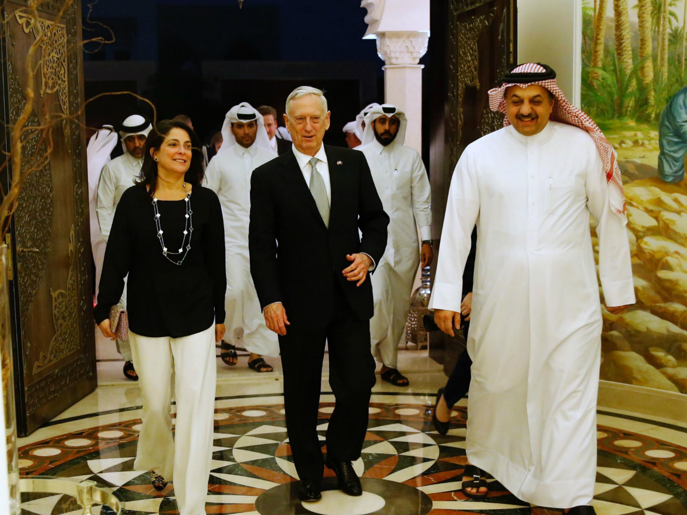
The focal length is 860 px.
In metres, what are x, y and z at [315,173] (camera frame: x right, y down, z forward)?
(-0.12, -0.35, 3.55)

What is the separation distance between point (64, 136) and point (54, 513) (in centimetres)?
344

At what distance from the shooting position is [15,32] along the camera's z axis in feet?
14.9

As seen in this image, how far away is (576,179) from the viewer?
3361mm

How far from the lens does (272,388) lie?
5.68 meters

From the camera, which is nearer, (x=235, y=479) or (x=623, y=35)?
(x=235, y=479)

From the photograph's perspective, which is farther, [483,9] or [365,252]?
[483,9]

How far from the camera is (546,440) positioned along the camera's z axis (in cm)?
330

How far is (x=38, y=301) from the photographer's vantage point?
4840 mm

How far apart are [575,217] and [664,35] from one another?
2008 millimetres

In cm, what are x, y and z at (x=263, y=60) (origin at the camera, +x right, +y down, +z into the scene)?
(-109, -268, 1166)

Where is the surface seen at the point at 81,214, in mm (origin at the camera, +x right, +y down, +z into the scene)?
(-1680, -276, 5496)

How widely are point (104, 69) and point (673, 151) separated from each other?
323 inches

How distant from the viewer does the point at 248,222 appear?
6.27 m

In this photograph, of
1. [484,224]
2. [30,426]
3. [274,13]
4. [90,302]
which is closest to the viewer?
[484,224]

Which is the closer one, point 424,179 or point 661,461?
point 661,461

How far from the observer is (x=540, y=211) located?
132 inches

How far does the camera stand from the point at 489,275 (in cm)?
347

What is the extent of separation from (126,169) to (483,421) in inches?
133

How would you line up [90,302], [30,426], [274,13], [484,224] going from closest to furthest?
[484,224] → [30,426] → [90,302] → [274,13]

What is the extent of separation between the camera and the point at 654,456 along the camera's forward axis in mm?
4141

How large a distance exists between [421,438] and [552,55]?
8.04 feet

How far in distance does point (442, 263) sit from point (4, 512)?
8.48ft
